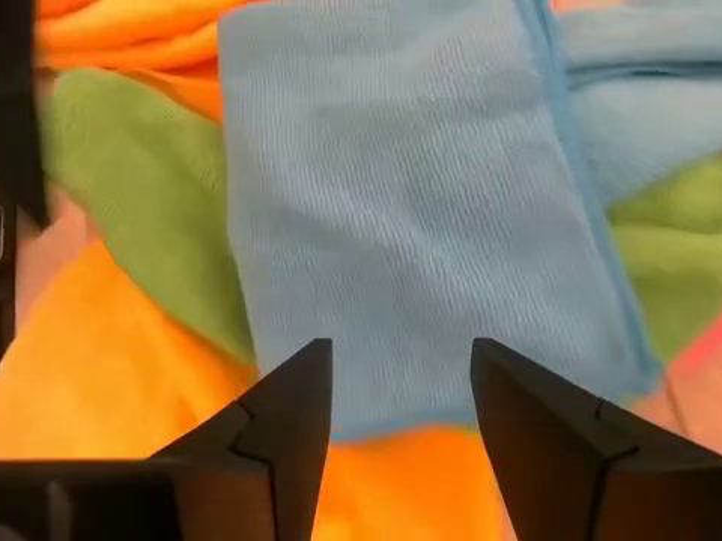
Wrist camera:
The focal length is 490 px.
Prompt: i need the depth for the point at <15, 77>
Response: Maybe 0.125 meters.

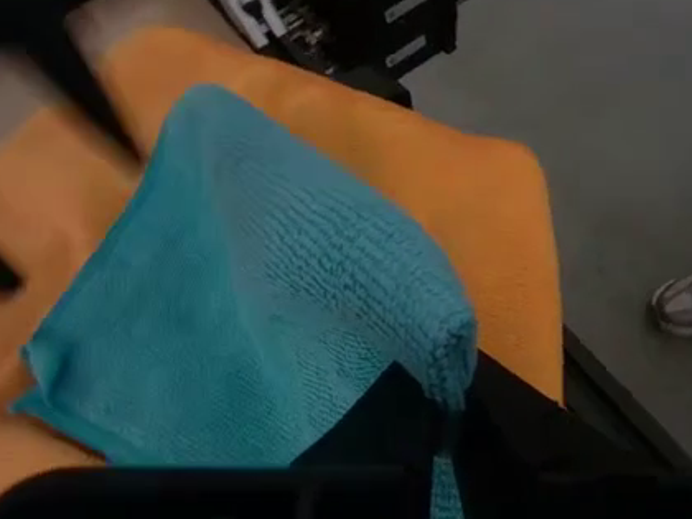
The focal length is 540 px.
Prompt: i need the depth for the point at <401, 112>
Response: Maybe 0.237 meters.

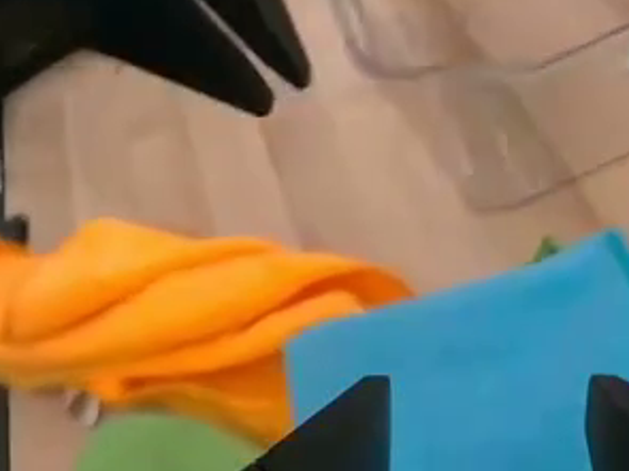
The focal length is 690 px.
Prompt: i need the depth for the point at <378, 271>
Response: Maybe 0.314 meters.

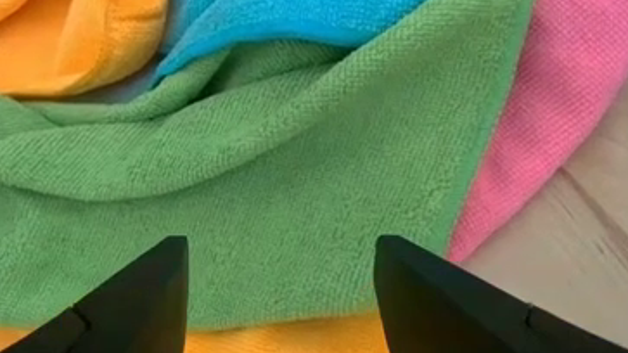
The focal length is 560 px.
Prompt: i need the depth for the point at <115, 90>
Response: Maybe 0.258 meters.

